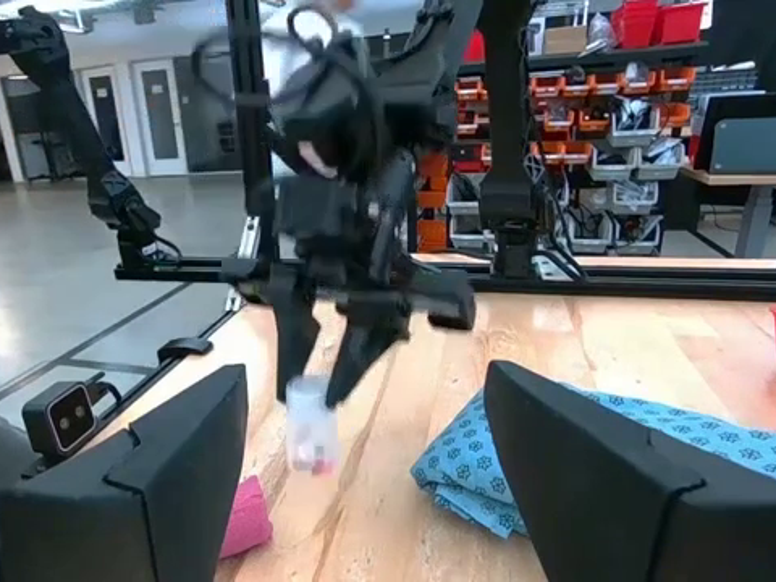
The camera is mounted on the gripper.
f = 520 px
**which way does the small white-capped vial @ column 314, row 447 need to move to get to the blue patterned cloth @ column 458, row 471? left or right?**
Right

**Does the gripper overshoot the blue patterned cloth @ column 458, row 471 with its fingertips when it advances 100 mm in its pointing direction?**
No

